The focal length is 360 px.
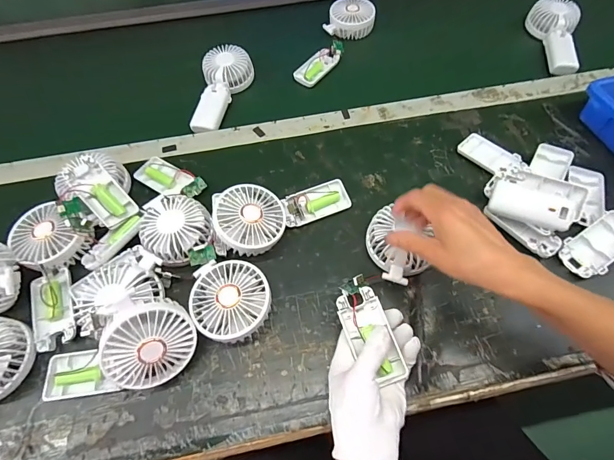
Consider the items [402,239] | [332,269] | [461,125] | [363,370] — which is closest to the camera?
[363,370]

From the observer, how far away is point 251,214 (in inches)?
17.38

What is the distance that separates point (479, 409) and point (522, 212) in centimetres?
26.6

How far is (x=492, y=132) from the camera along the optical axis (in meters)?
0.56

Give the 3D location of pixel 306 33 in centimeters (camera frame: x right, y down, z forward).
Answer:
(-0.2, -40.6, 71.9)

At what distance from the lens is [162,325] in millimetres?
374

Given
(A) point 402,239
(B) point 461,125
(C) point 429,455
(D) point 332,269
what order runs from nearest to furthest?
(A) point 402,239 → (D) point 332,269 → (C) point 429,455 → (B) point 461,125

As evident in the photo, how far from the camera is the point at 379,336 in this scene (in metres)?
0.36

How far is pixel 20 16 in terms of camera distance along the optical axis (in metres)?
1.05

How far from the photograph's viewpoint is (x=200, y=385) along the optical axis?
15.97 inches

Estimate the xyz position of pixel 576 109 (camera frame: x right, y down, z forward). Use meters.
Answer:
(0.448, -0.201, 0.572)

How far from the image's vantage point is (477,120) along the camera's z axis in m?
0.57

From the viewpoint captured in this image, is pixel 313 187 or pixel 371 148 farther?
pixel 371 148

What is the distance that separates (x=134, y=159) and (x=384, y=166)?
0.38 meters

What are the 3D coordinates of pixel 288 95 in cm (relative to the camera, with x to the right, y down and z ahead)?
(-3.8, -28.0, 73.3)

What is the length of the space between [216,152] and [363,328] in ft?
1.16

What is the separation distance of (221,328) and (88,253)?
0.23 meters

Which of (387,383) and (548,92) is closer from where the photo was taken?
(387,383)

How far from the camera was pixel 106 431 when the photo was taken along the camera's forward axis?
0.39 metres

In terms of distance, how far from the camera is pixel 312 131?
57.8 cm

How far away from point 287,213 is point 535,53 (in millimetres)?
617

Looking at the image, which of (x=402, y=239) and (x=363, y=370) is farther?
(x=402, y=239)

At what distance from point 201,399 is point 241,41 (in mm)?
713
